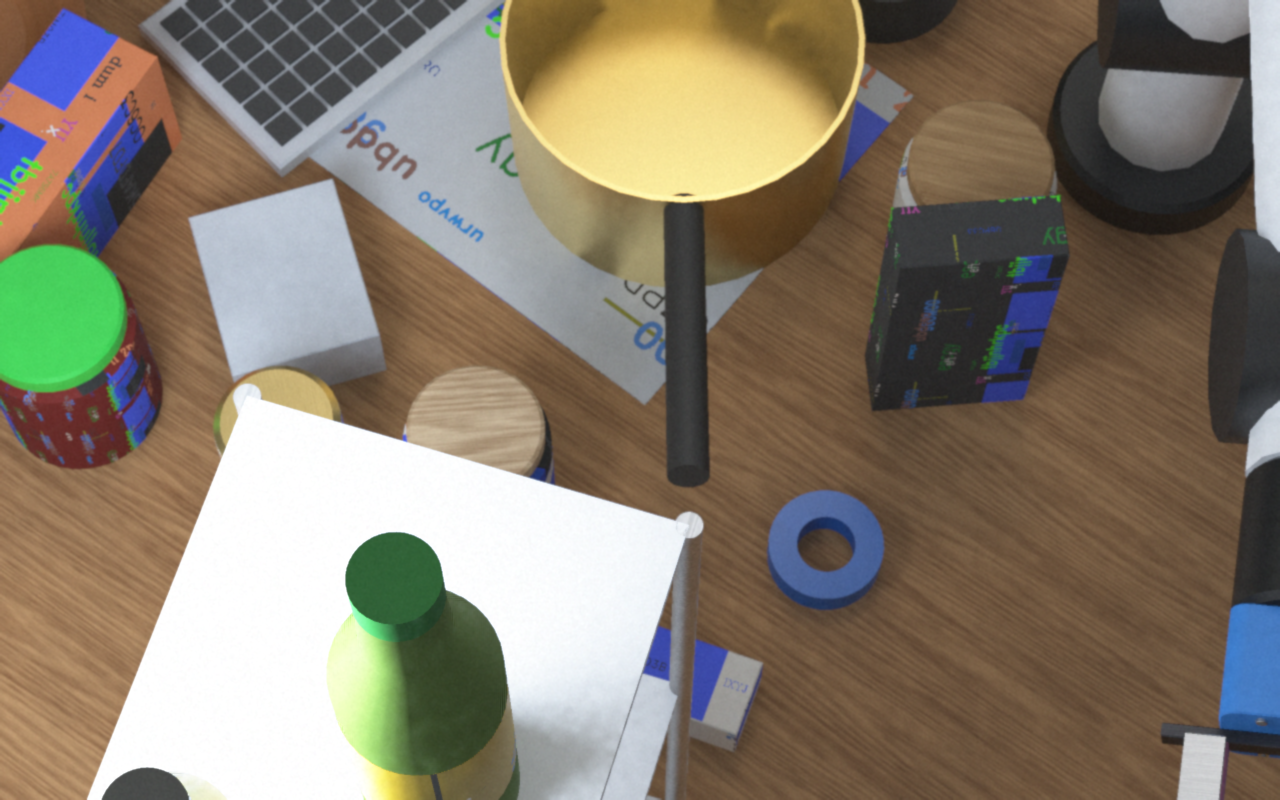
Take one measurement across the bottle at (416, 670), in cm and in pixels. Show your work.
Real size ≈ 5.9 cm
Edge pixels: (326, 683), (504, 658)
Apparent size = √((504 - 326)² + (683 - 658)²) = 180 px
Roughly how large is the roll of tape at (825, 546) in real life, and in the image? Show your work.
Real size ≈ 6.6 cm
Edge pixels: (825, 491), (825, 609)
Apparent size = 609 - 491 = 118 px
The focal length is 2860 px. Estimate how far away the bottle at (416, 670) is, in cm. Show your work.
Distance = focal length · real size / apparent size = 2860 · 5.9 / 180 = 93.7 cm
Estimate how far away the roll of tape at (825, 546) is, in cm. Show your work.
Distance = focal length · real size / apparent size = 2860 · 6.6 / 118 = 160.0 cm
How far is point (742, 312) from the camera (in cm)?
163.1
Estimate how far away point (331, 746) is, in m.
1.088
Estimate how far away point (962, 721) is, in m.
1.538
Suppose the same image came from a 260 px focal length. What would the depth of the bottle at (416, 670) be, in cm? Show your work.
Distance = focal length · real size / apparent size = 260 · 5.9 / 180 = 8.5 cm
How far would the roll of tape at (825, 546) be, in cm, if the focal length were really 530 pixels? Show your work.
Distance = focal length · real size / apparent size = 530 · 6.6 / 118 = 29.6 cm
